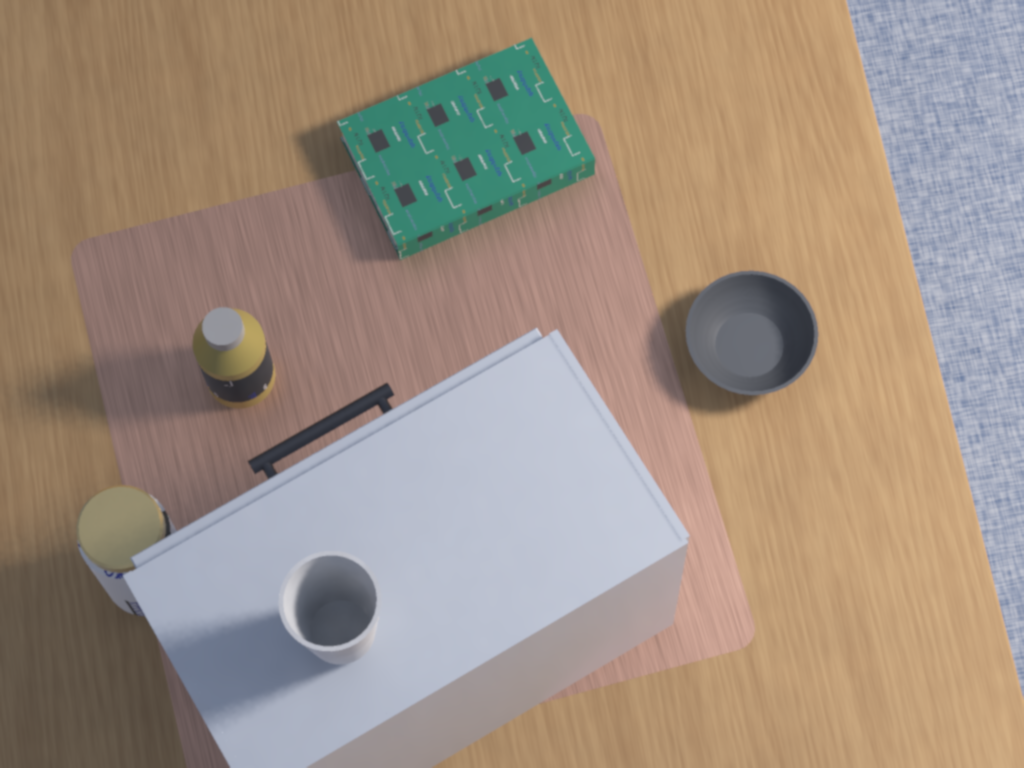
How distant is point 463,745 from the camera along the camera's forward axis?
185.1 cm

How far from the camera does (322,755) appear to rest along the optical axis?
1624mm

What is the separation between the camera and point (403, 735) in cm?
170.3

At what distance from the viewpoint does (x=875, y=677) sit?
6.145 ft

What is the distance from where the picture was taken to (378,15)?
205.9 cm

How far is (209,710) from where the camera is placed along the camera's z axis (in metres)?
1.635

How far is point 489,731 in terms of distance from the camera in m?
1.859

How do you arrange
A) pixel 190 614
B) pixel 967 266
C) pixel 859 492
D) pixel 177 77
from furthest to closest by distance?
pixel 967 266, pixel 177 77, pixel 859 492, pixel 190 614

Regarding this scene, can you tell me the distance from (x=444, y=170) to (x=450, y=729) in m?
0.462

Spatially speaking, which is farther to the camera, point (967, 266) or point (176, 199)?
point (967, 266)

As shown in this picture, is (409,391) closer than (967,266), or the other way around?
(409,391)

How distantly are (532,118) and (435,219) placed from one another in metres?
0.115

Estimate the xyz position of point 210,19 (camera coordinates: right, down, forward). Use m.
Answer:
(-0.249, -0.301, 2.060)

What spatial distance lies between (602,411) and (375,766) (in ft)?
0.974

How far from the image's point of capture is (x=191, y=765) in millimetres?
1861

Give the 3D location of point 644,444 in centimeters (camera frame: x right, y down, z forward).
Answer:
(10.3, 4.7, 193.5)

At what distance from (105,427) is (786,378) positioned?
0.531 metres
